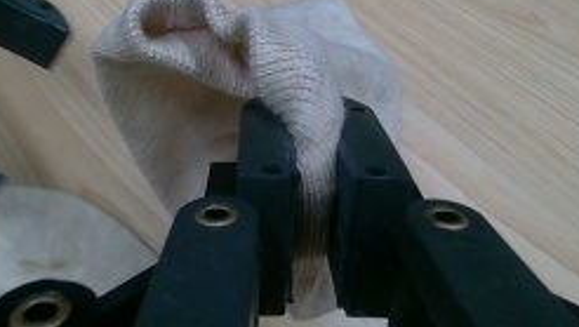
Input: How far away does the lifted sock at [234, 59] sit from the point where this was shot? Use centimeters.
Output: about 10.4 cm
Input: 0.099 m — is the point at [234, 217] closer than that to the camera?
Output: yep
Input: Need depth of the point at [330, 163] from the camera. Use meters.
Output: about 0.091 m
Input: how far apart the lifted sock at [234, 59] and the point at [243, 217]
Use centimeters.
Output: about 4.4 cm
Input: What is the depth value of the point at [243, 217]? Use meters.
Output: about 0.071 m
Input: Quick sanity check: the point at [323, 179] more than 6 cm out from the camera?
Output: yep
